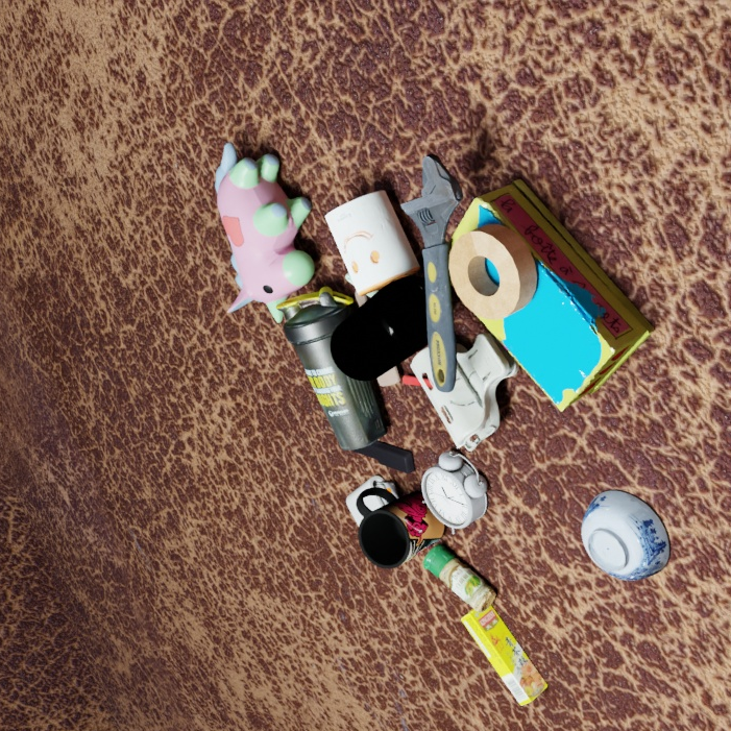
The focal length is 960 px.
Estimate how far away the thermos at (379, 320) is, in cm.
115.6
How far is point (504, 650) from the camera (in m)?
1.33
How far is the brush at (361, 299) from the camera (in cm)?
128.5
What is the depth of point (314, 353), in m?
1.26
